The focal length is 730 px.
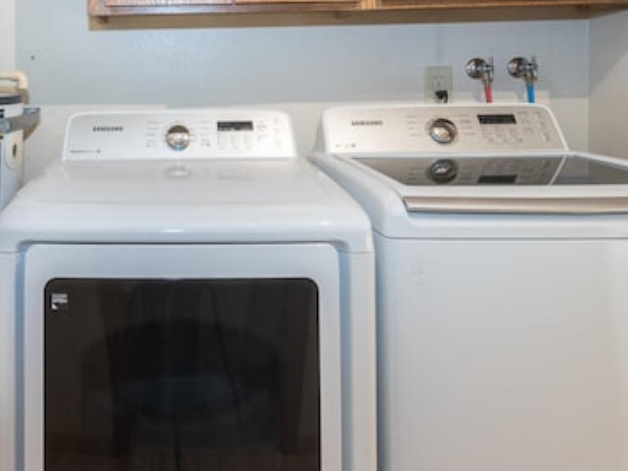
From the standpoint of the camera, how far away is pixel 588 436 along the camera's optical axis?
1083 millimetres

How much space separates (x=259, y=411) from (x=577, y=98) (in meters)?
1.48

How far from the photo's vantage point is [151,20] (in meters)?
2.09

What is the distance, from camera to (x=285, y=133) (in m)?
1.88

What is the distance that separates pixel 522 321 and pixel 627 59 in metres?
1.09

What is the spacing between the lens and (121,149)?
183 cm

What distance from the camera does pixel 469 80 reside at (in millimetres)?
2104

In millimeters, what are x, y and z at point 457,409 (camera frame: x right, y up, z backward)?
(219, -266, -1093)

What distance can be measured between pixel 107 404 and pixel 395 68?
1348 mm

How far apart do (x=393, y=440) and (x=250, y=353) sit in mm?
257

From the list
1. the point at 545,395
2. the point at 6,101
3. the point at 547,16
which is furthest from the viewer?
the point at 547,16

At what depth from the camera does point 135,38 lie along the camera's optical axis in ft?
6.95

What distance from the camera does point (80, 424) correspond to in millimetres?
1132

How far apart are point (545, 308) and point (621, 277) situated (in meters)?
0.13

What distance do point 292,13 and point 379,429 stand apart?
1198mm

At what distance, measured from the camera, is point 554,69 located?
2106 mm

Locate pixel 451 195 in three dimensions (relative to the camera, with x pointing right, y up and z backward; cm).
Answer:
(22, 6, -112)

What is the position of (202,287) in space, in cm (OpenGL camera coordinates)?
(-17, -8, -111)

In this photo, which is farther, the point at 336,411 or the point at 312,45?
the point at 312,45

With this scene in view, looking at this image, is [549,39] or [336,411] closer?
[336,411]

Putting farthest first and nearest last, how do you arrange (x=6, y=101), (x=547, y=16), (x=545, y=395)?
(x=547, y=16)
(x=6, y=101)
(x=545, y=395)

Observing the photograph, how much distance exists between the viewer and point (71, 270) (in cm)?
112

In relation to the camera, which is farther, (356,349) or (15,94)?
(15,94)
